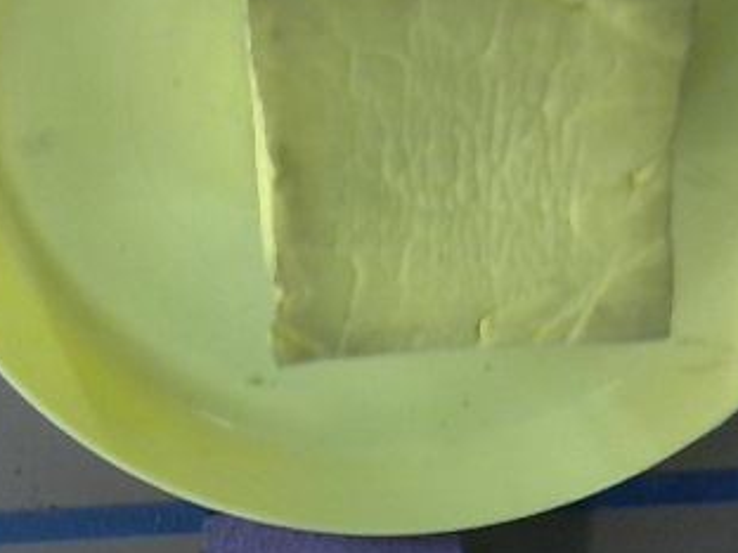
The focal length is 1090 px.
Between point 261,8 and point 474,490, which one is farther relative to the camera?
point 474,490

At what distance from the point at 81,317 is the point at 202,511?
0.061 meters

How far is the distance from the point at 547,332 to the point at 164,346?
0.094 m

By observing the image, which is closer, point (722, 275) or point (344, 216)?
point (344, 216)

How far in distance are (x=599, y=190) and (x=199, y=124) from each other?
85 millimetres

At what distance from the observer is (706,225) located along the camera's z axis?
0.737ft

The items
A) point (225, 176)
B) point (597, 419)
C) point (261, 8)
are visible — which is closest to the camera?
point (261, 8)

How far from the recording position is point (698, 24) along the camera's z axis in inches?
8.17

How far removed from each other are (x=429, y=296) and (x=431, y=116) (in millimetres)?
27

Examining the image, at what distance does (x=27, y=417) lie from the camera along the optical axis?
24.0 centimetres

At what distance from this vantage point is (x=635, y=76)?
0.508 feet

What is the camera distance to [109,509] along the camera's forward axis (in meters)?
0.254

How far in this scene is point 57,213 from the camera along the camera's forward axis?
214 mm

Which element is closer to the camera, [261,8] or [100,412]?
[261,8]

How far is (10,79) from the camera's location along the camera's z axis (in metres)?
0.201

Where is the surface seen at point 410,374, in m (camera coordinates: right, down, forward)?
(0.009, 0.021, 0.239)

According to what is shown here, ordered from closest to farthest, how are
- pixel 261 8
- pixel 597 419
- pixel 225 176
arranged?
pixel 261 8, pixel 225 176, pixel 597 419

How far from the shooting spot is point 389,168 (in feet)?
0.509

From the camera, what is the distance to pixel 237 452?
234 millimetres

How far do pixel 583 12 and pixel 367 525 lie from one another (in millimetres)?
124

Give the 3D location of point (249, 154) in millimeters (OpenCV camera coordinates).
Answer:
(-24, -24, 214)

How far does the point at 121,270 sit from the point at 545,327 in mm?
95

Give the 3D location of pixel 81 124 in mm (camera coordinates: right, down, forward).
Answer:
(-55, -29, 207)
